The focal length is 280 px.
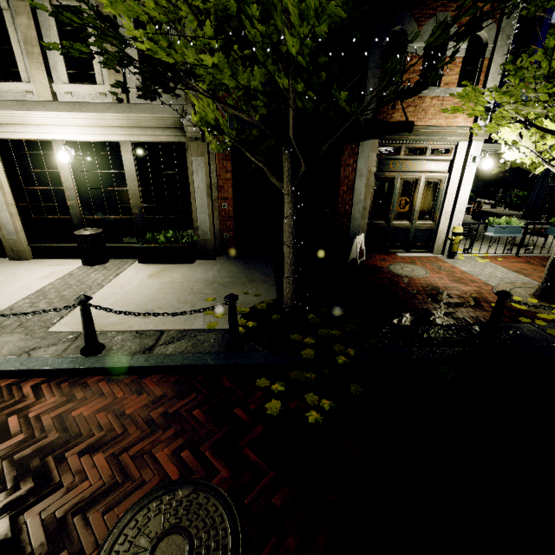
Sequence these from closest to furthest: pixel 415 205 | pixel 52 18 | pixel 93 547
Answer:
pixel 93 547 → pixel 52 18 → pixel 415 205

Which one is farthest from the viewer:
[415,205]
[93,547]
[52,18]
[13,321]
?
[415,205]

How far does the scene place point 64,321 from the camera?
470cm

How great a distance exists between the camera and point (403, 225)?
27.3 feet

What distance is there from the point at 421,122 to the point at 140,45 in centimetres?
711

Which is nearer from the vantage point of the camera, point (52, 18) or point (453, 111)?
point (453, 111)

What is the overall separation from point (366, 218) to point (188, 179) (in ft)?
16.5

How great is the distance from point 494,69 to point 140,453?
10254 millimetres

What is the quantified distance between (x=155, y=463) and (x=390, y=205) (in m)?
8.04

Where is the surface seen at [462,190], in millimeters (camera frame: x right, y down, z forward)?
(5173, -2435, 7754)

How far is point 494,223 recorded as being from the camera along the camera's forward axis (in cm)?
808

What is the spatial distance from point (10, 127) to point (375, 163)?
8793 mm

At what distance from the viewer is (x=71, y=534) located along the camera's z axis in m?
2.13

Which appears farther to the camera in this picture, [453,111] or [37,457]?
[453,111]

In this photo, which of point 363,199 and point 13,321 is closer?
point 13,321

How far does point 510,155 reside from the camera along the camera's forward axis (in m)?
6.43

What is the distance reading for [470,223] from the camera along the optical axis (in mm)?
8148

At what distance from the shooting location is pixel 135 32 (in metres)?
2.41

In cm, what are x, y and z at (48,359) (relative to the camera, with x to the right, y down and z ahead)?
(-311, 111, 377)

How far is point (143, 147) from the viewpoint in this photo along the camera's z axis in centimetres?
682

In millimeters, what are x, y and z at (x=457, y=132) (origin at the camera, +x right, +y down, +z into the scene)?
(4719, -3809, 7277)

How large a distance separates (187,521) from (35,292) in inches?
226

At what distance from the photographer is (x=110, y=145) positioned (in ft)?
22.2
